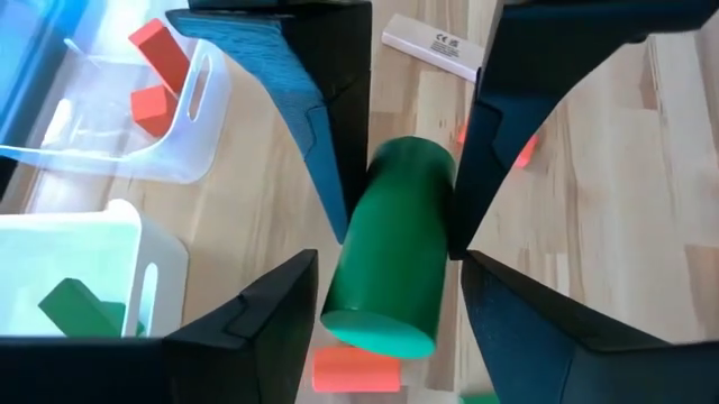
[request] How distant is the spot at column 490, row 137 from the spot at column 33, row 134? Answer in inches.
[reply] Roughly 17.0 in
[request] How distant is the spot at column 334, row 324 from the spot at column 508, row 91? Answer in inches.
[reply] Roughly 2.8 in
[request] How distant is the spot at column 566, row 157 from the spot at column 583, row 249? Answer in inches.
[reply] Roughly 3.3 in
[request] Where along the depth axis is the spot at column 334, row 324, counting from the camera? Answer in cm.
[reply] Roughly 9.6 cm
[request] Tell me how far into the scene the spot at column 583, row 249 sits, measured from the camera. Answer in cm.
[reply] Roughly 29.7 cm
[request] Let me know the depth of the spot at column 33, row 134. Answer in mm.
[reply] Roughly 343 mm
